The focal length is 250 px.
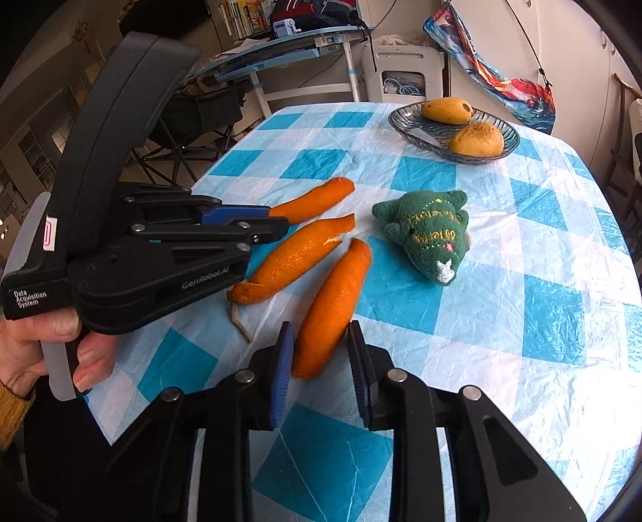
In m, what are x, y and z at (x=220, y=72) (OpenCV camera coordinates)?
(-0.505, -0.990, 0.862)

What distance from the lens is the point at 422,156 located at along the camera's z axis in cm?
20.8

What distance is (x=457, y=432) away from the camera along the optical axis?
0.054 meters

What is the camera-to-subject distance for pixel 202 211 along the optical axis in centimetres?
14.2

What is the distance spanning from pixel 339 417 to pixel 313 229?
0.353 feet

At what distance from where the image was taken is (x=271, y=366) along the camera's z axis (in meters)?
0.082

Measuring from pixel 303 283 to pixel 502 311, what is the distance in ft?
0.401

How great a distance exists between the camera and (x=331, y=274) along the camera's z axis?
132mm

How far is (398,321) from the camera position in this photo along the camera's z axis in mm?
126

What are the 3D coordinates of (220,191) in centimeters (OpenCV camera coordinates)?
(-10.9, -8.4, 24.2)

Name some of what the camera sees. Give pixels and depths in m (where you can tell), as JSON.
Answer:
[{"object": "green plush toy", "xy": [429, 237], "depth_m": 0.126}, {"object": "fruit dish", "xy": [405, 126]}]

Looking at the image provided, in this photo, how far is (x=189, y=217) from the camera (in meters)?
0.142

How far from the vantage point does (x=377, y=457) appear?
3.44 inches

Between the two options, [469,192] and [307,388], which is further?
[469,192]

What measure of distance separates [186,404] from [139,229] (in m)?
0.072

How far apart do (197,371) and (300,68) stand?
1549 millimetres

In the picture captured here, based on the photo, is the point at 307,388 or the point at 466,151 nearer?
the point at 307,388

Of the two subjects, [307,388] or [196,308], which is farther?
[196,308]
